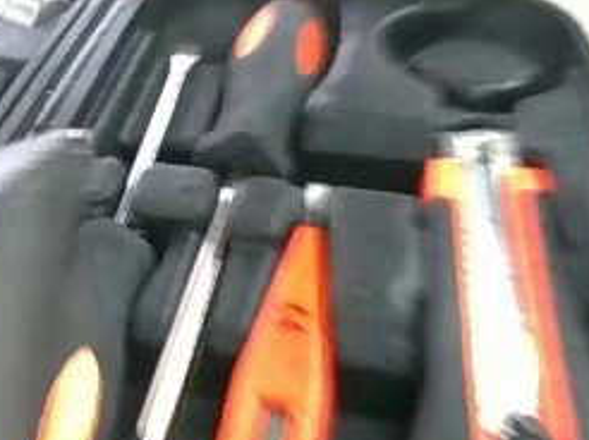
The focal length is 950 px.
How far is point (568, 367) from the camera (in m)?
0.180
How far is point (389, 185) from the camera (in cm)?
24.0
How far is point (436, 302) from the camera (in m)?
0.196
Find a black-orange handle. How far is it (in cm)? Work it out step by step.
Pixel: (278, 58)
Edges: (226, 75), (304, 98)
Apparent size = √((304 - 226)² + (98 - 75)²) = 81 px
Physical size ≈ 2.3 cm
Distance = focal length · physical size / apparent size = 950 · 2.3 / 81 = 27.0 cm
